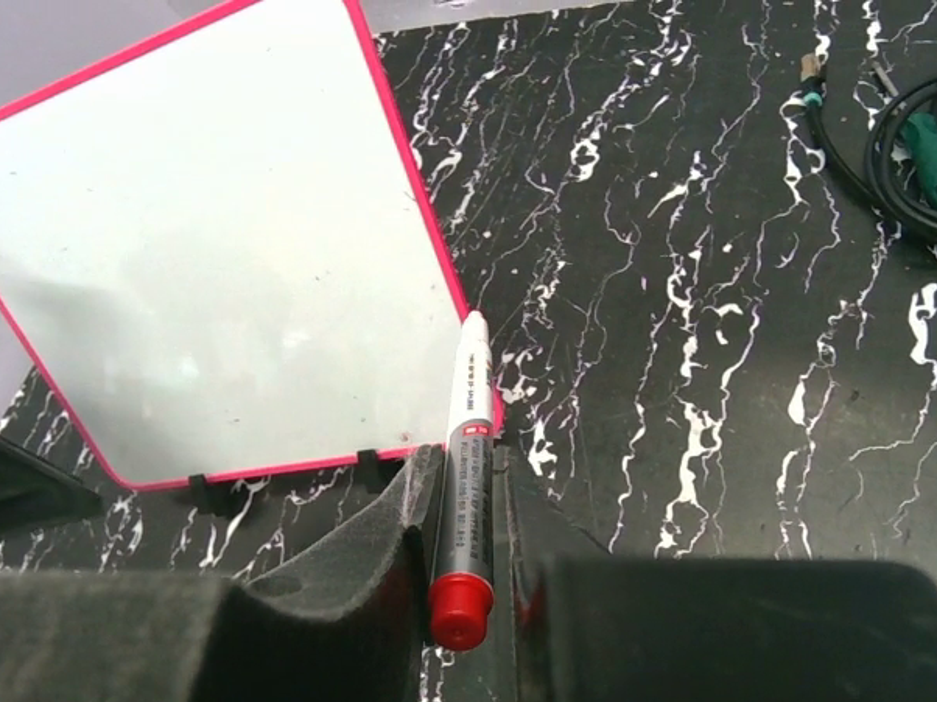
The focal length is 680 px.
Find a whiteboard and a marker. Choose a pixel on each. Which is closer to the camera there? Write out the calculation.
Whiteboard: pixel (184, 210), depth ≈ 40.3 cm
Marker: pixel (463, 556), depth ≈ 11.3 cm
Comparison: 11.3 < 40.3
Answer: marker
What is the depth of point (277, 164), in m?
0.373
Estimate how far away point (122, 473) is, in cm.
53.6
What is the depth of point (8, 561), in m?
0.603
